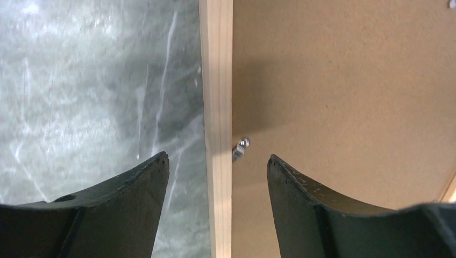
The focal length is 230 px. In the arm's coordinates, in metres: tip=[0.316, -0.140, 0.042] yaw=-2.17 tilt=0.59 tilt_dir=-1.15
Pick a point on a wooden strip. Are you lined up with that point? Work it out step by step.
Wooden strip: pixel (220, 177)
Going straight down, the gripper lands at: (212, 148)
Gap right in the picture ≈ 0.005 m
Gap up in the picture ≈ -0.023 m
Picture right, in the arm's axes = (cos(yaw), sin(yaw)) = (cos(-2.17), sin(-2.17)) = (-0.564, -0.826)
Picture up, in the arm's axes = (-sin(yaw), cos(yaw)) = (0.826, -0.564)
Move = gap right * picture right + gap up * picture up = 0.005 * (-0.564, -0.826) + (-0.023) * (0.826, -0.564) = (-0.022, 0.009) m
New position = tip + move = (0.316, -0.140) + (-0.022, 0.009) = (0.294, -0.131) m
Distance to move = sqrt((-0.022)^2 + 0.009^2) = 0.024 m
Lined up (within 0.02 m)? 0.024 >= 0.02, so no
